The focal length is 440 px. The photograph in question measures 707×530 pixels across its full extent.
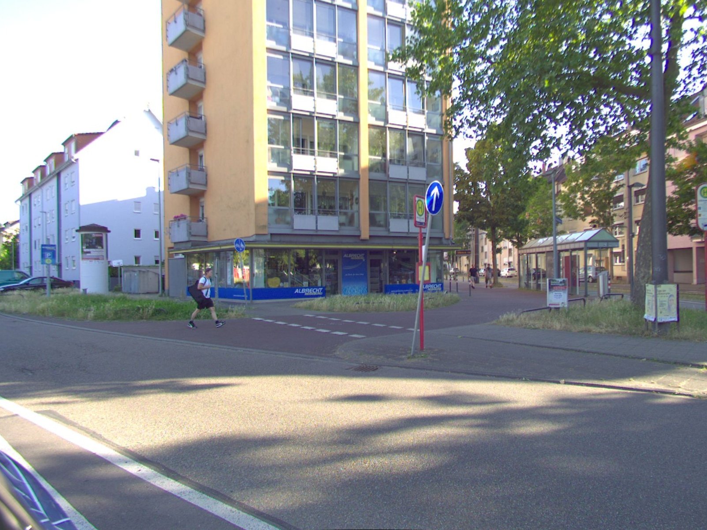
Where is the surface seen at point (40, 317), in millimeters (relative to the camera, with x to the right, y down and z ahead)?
(-11856, 1955, 17364)

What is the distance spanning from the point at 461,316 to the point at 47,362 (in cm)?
1118

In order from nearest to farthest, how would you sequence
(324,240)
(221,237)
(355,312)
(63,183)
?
(355,312) → (324,240) → (221,237) → (63,183)

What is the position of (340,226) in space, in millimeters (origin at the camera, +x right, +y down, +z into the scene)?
(-621, -1969, 23114)

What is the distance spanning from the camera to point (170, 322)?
588 inches

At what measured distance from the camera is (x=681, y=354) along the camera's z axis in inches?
300

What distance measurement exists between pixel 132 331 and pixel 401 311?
933cm

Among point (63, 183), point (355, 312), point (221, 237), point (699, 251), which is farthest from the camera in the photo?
point (63, 183)

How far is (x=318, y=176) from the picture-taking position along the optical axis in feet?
69.8

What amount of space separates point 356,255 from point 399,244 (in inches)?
93.2

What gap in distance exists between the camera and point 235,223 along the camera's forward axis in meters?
22.3

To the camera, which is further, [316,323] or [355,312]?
[355,312]

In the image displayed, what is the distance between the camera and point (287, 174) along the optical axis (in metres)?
20.6

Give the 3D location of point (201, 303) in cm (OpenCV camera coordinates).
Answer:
(-438, 107, 1297)

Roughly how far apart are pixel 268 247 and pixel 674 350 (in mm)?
15718

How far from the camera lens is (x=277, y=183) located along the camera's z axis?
2187 centimetres

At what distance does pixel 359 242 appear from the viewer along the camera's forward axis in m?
22.2

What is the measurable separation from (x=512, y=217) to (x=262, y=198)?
59.5ft

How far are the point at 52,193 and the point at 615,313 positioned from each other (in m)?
59.5

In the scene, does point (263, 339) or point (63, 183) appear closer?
point (263, 339)

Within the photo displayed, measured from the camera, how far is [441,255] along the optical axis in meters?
25.1

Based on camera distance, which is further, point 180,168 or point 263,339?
point 180,168

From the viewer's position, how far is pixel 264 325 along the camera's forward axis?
1355 cm
